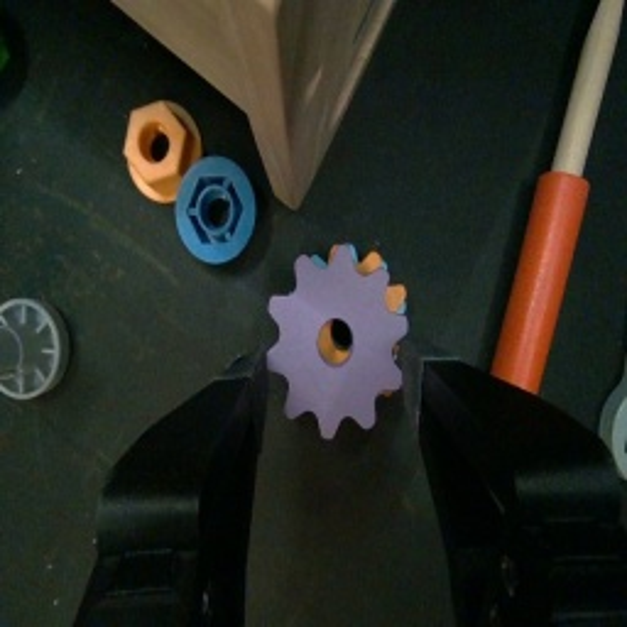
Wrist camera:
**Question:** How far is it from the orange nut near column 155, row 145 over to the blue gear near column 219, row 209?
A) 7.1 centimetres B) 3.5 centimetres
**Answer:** B) 3.5 centimetres

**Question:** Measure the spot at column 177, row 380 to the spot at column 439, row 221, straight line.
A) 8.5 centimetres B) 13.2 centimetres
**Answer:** B) 13.2 centimetres

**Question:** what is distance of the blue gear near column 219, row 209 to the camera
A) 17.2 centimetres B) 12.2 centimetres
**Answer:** A) 17.2 centimetres

